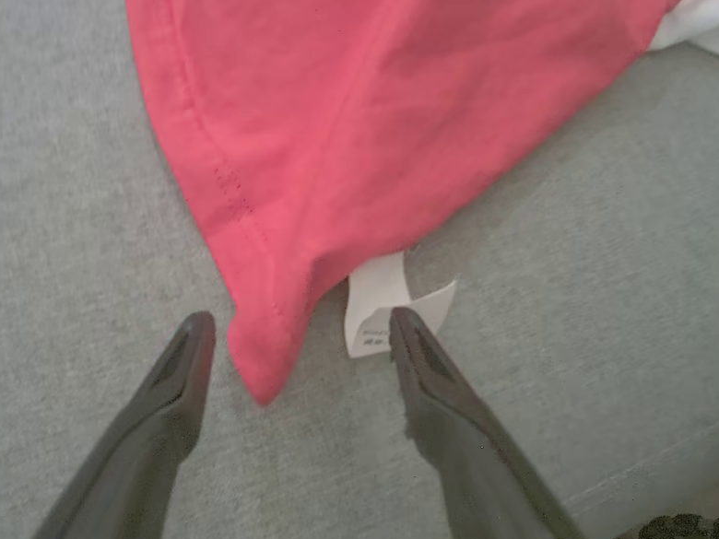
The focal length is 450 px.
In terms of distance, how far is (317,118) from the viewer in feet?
0.50

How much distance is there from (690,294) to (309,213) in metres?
0.16

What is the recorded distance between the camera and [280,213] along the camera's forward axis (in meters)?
0.14

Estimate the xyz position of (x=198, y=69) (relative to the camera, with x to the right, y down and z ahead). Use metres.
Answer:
(-0.055, -0.069, 0.151)

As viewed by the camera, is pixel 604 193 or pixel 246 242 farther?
pixel 604 193

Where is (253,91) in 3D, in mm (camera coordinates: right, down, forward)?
(-37, -61, 153)

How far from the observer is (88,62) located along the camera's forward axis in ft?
0.49

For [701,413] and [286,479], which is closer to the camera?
[286,479]

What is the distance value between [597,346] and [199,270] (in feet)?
0.46

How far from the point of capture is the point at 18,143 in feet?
0.43

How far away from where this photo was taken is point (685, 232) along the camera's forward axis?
0.20m

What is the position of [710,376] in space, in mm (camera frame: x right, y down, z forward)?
(135, 42, 186)

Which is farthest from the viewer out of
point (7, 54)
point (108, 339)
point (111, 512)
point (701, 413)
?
point (701, 413)

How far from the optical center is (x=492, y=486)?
0.07 metres

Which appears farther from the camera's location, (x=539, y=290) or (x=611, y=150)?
(x=611, y=150)

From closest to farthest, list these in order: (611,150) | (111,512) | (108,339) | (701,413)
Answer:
(111,512), (108,339), (701,413), (611,150)

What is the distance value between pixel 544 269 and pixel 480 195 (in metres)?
0.04

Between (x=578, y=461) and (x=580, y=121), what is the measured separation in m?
0.14

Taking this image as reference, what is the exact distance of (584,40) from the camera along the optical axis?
0.18m

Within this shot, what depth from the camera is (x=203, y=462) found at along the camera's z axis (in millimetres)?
118

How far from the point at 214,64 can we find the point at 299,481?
0.453 ft

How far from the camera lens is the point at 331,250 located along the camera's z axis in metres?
0.13

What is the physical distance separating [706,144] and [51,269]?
27.4 centimetres
